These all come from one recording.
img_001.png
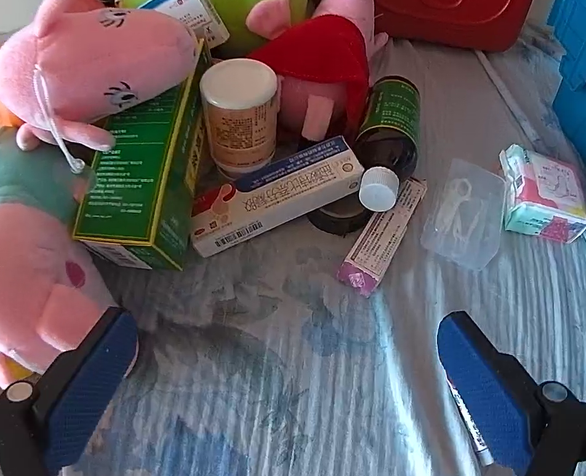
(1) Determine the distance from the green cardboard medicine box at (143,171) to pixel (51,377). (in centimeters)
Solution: Approximately 14.7 cm
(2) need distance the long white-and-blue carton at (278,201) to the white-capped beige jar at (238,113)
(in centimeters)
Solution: Approximately 7.0 cm
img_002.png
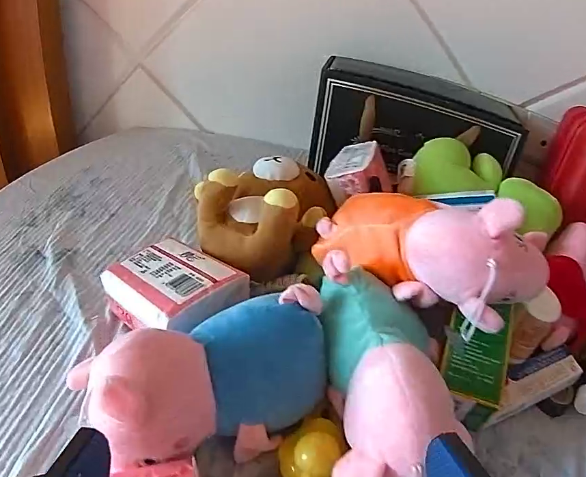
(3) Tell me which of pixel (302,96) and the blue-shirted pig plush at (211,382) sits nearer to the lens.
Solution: The blue-shirted pig plush at (211,382)
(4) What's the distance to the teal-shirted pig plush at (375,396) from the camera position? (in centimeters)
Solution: Approximately 22.8 cm
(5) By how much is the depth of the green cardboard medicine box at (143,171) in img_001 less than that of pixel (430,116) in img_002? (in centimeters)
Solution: 30.0 cm
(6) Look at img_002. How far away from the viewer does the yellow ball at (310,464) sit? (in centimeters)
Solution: Approximately 24.2 cm
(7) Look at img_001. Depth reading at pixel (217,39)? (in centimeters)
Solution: Approximately 29.7 cm
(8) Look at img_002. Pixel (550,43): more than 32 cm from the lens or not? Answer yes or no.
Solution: Yes
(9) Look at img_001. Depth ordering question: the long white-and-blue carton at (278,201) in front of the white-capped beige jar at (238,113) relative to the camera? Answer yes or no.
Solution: No
